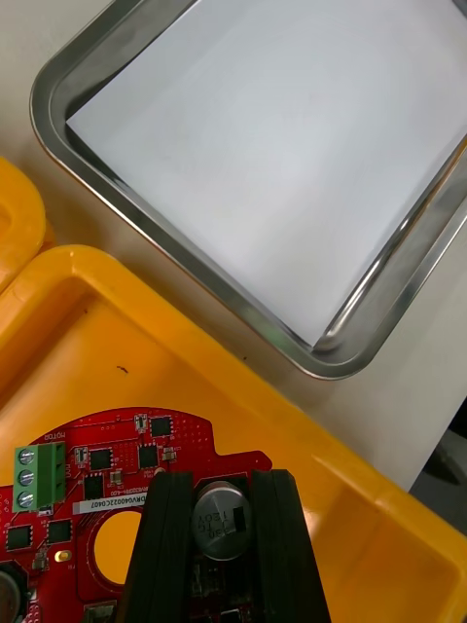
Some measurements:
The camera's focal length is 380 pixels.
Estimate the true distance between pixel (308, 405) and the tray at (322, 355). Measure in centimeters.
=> 3.9 centimeters
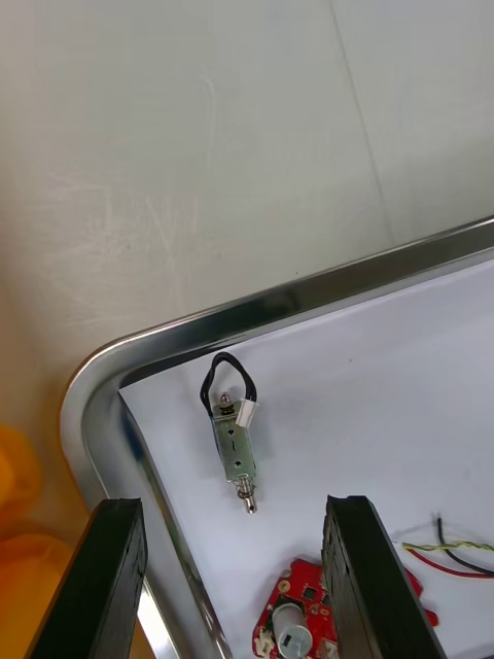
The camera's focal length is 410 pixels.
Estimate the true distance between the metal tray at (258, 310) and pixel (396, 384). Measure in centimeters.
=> 8.4 centimeters
